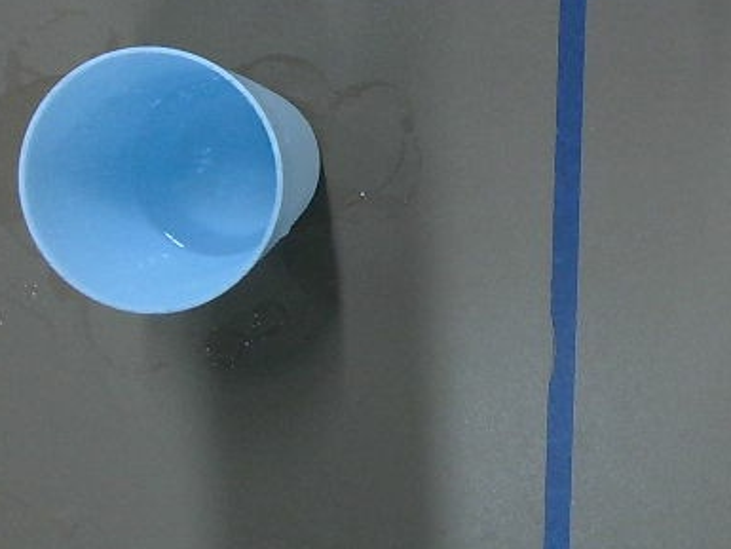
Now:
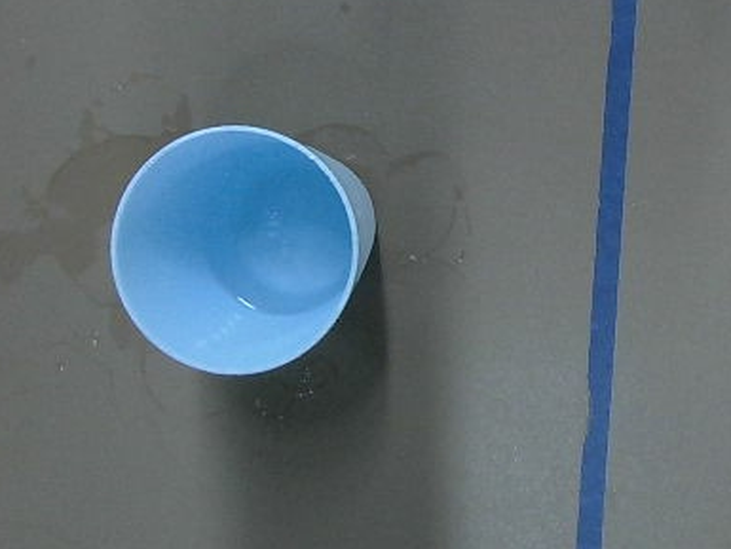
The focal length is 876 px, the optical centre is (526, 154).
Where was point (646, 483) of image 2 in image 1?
[616, 422]
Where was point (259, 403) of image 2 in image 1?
[210, 352]
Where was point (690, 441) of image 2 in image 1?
[660, 377]
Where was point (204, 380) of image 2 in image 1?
[148, 329]
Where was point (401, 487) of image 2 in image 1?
[360, 434]
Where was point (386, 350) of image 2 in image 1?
[338, 292]
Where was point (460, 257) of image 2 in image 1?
[411, 192]
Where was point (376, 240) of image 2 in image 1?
[322, 177]
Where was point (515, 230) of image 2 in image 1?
[468, 162]
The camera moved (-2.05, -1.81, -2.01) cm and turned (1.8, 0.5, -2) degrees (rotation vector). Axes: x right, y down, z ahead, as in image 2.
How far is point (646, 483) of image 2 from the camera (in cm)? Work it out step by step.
In image 1: (616, 422)
Lens distortion: small
Without the rotation = (616, 422) rotated by (-1.8, -0.5, 2) degrees = (599, 455)
Shift in x = 599 − 646 = -47 px
Pixels from centre = 599 − 526 = 73 px
Depth = (focal length × move right − pixels from centre × move ahead) / shift = (876 × (-2.05) − 73 × (-2.01)) / (-47) = (-1795.8 − (-146.73)) / (-47) = -1649.07 / (-47) = 35.1 cm
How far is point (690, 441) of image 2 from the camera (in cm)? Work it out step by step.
In image 1: (660, 377)
Lens distortion: small
Without the rotation = (660, 377) rotated by (-1.8, -0.5, 2) degrees = (645, 411)
Shift in x = 645 − 690 = -45 px
Pixels from centre = 645 − 526 = 119 px
Depth = (focal length × move right − pixels from centre × move ahead) / shift = (876 × (-2.05) − 119 × (-2.01)) / (-45) = (-1795.8 − (-239.19)) / (-45) = -1556.61 / (-45) = 34.6 cm
